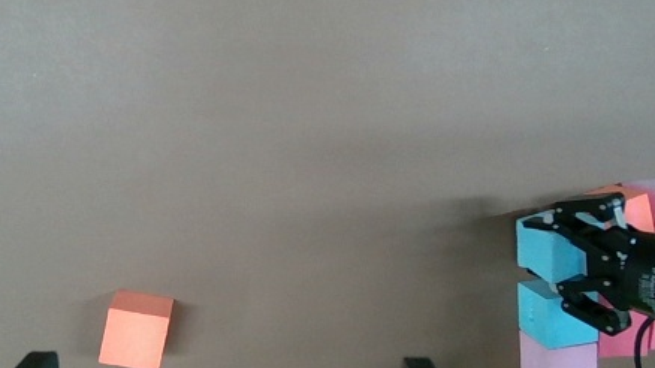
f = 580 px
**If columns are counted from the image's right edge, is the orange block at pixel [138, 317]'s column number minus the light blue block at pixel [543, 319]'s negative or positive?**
Positive.

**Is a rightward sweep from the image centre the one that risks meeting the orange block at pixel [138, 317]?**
No.

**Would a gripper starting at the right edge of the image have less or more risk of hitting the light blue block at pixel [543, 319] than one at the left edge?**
More.

